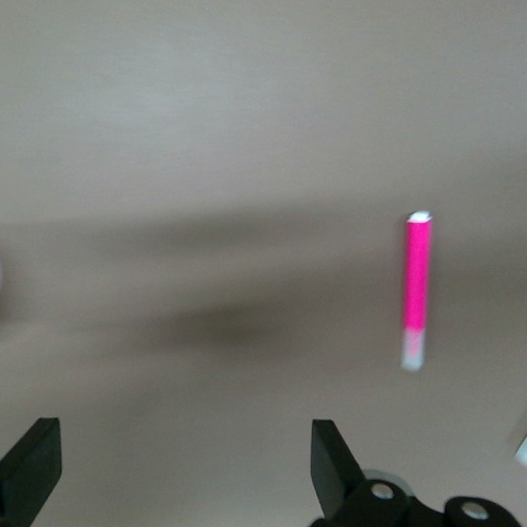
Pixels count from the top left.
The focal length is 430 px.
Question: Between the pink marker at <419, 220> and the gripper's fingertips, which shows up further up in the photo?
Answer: the pink marker at <419, 220>

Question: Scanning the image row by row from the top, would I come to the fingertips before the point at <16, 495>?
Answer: yes

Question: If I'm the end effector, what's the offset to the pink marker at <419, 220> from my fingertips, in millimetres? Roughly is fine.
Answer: 166 millimetres to the right, 85 millimetres up and 165 millimetres forward

